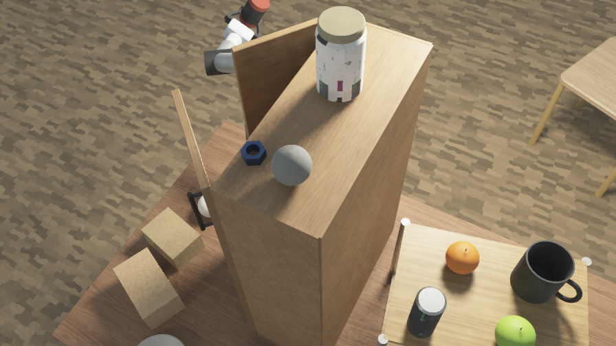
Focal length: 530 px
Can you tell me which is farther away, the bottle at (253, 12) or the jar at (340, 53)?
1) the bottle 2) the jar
1
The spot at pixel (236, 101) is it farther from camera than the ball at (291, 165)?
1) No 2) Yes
2
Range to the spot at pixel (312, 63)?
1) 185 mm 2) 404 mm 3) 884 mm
3
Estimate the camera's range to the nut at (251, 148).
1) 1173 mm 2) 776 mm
2
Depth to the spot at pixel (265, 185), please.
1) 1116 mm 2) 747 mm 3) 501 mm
2
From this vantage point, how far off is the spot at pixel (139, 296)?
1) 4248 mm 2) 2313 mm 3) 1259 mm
3
